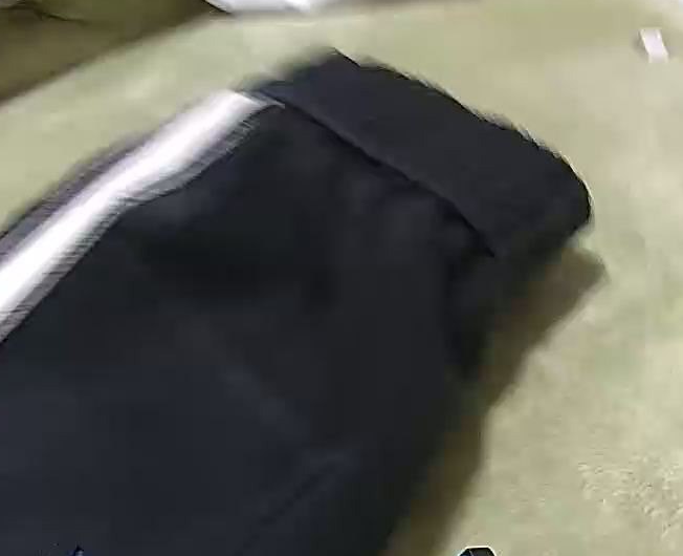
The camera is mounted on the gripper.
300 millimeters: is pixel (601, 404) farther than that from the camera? no
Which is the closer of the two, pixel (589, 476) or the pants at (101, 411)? pixel (589, 476)
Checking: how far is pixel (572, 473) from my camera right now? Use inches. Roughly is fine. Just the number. 7
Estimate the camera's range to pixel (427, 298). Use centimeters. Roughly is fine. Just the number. 18
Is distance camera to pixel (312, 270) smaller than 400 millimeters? yes
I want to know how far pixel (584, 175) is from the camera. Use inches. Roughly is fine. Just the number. 11
